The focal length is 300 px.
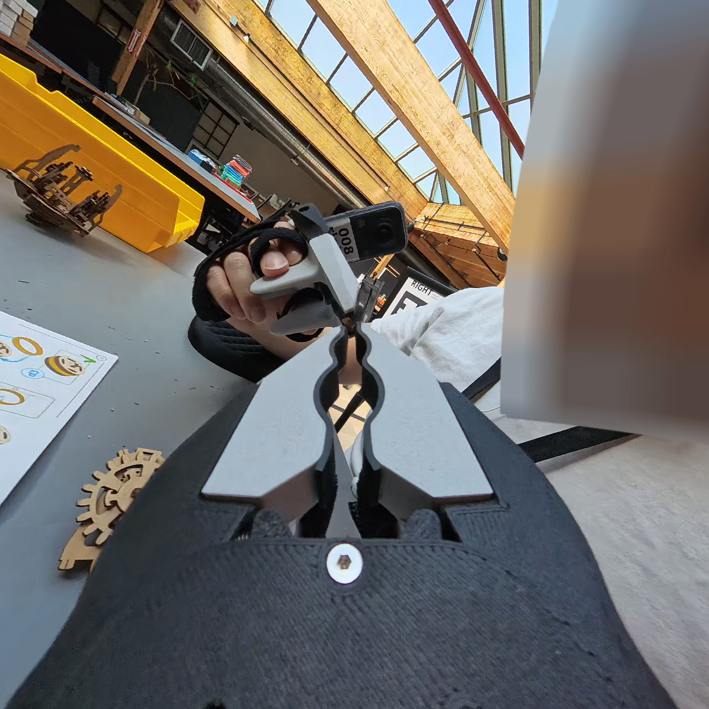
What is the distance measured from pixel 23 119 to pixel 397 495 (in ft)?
1.896

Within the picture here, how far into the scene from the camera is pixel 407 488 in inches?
2.62

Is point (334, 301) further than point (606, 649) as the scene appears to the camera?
Yes

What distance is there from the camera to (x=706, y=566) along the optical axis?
0.533 feet

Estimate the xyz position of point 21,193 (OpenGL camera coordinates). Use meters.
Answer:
(-0.344, 0.168, -0.311)

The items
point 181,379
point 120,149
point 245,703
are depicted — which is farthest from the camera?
point 120,149

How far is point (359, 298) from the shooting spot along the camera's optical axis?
16.1cm

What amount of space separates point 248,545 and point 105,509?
0.137 meters

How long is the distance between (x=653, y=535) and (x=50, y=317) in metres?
0.438

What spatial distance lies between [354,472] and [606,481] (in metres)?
0.222

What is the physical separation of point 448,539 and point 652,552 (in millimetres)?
209

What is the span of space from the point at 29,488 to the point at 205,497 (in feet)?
0.478

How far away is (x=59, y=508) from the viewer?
14.3 centimetres

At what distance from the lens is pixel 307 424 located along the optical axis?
82 mm

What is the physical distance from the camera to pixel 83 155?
1.237ft

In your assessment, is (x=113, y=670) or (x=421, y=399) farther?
(x=421, y=399)

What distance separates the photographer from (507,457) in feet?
0.237

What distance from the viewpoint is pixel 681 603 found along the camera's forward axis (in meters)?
0.162

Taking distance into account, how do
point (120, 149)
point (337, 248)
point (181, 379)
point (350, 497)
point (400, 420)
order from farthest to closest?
point (120, 149) → point (350, 497) → point (181, 379) → point (337, 248) → point (400, 420)

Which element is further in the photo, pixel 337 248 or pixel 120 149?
pixel 120 149

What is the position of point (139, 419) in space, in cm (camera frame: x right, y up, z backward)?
(-15.0, -4.5, -21.2)

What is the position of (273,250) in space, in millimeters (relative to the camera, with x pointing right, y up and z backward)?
(-52, 68, -195)

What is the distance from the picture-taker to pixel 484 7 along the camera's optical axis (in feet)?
13.524
